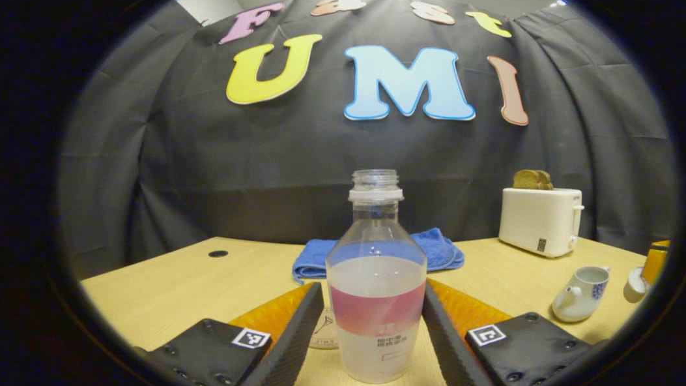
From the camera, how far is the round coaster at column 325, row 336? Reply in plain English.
Depth: 20.0 centimetres.
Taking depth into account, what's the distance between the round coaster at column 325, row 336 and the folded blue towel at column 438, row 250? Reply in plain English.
Close to 33.0 centimetres.
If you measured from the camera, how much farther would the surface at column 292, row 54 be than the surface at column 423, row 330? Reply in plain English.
Something like 37.0 centimetres.
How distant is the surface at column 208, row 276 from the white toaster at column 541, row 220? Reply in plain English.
Estimated: 76.0 centimetres.
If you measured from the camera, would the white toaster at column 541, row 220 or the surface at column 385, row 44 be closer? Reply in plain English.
That would be the white toaster at column 541, row 220.
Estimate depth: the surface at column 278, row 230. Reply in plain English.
Roughly 59.3 centimetres.
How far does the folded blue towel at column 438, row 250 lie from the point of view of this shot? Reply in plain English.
Estimated at 41.9 centimetres.
